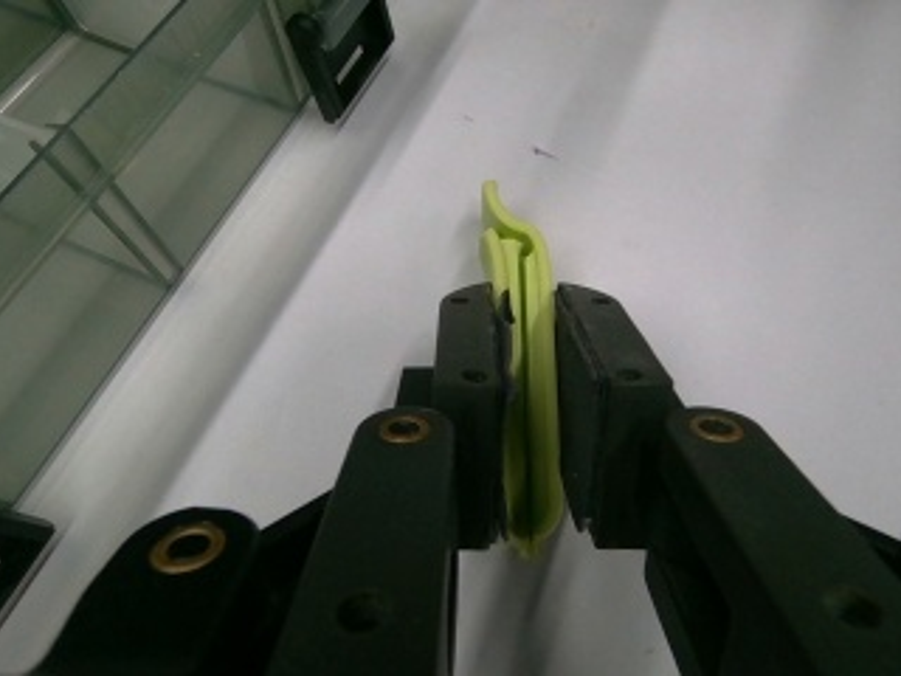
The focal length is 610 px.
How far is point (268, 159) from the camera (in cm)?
13.1
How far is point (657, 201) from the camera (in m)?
0.130
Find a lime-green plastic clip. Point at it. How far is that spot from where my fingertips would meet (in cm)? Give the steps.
Where the fingertips would meet: pixel (539, 373), depth ≈ 11.2 cm
Lime-green plastic clip: pixel (516, 257), depth ≈ 10.1 cm
Forward = object depth − fingertip depth = 10.1 − 11.2 = -1.1 cm
Right of the fingertips ≈ -0.5 cm
Down from the fingertips ≈ -2.0 cm
Straight-line distance = √(forward² + right² + down²) = √((-1.1)² + (-0.5)² + (-2.0)²) = 2.3 cm
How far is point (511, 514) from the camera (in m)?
0.089
